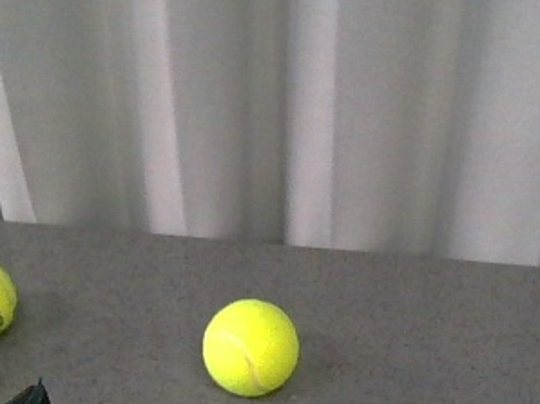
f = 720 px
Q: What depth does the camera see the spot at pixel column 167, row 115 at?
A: 67.2 centimeters
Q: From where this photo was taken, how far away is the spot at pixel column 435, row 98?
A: 65.6 centimeters
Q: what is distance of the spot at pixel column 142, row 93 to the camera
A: 67.7 centimeters
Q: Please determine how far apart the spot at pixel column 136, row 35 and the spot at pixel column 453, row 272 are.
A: 36.5 centimeters
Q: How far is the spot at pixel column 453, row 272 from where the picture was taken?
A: 68.2 centimeters
